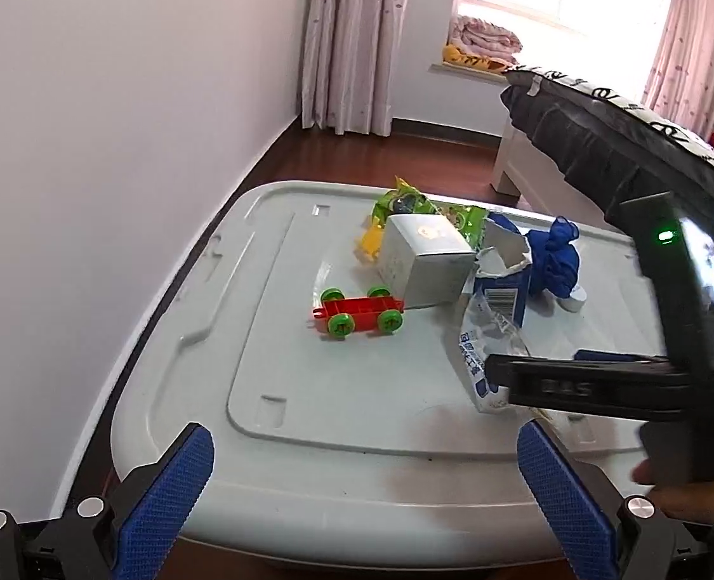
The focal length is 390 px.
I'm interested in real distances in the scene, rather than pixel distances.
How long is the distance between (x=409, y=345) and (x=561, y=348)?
14.7cm

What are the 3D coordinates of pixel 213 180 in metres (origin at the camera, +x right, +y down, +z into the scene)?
(-0.376, -0.292, 0.949)

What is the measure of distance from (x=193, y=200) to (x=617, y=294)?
0.852 m

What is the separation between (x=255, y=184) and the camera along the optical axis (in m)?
1.314

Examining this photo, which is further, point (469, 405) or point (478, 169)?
point (478, 169)

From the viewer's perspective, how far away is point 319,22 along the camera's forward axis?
161.9 centimetres

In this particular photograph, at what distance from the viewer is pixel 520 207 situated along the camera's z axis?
4.876 feet

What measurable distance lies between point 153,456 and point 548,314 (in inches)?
14.21

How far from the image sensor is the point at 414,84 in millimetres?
1938

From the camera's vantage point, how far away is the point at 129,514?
0.062 m

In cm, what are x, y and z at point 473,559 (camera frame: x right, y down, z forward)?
(6.5, 15.0, 17.4)

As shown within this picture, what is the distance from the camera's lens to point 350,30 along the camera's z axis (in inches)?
64.00

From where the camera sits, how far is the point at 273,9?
1.105 m

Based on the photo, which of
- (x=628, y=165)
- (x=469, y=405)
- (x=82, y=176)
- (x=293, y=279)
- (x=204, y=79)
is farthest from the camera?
(x=204, y=79)

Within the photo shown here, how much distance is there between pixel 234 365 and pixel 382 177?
4.655 feet

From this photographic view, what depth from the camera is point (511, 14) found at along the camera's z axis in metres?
1.817

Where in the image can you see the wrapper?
(483, 353)

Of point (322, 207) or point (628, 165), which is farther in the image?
point (628, 165)
